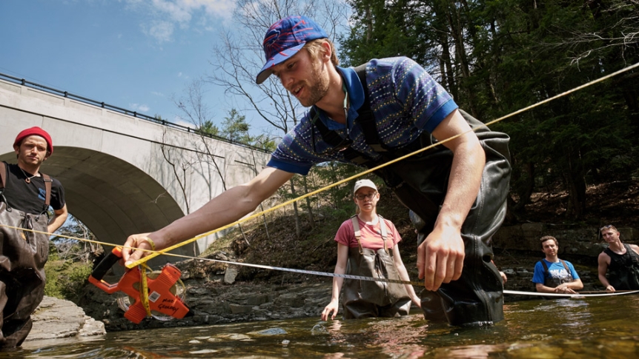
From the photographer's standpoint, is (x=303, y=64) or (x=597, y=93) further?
(x=597, y=93)

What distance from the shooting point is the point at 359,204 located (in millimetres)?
4582

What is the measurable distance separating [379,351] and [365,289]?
2879 millimetres

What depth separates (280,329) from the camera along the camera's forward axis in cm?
343

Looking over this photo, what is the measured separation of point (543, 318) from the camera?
2.28 m

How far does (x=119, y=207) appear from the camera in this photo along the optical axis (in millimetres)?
20625

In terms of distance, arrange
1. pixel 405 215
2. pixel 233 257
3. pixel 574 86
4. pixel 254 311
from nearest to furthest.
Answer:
pixel 574 86 < pixel 254 311 < pixel 405 215 < pixel 233 257

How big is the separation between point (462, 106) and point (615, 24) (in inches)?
192

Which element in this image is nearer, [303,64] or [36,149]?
[303,64]

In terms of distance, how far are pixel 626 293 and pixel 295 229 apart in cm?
1627

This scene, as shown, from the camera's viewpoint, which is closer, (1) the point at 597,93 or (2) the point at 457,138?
(2) the point at 457,138

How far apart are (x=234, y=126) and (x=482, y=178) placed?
27697mm

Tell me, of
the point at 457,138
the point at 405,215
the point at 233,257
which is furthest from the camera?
the point at 233,257

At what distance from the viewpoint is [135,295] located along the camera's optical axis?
8.20ft

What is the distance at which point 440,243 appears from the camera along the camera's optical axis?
5.00 feet

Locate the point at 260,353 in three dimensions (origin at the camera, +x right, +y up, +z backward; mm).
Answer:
(-246, -728, -1649)

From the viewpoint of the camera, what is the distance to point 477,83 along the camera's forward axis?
13227 mm

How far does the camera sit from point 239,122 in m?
30.3

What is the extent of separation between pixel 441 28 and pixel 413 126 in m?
14.7

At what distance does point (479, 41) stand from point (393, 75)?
40.7ft

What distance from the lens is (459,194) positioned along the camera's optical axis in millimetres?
1727

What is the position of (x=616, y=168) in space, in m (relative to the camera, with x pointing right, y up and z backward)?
(9.12, 0.34, -12.12)

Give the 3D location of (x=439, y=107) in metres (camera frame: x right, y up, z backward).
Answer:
(0.60, 0.36, -1.98)
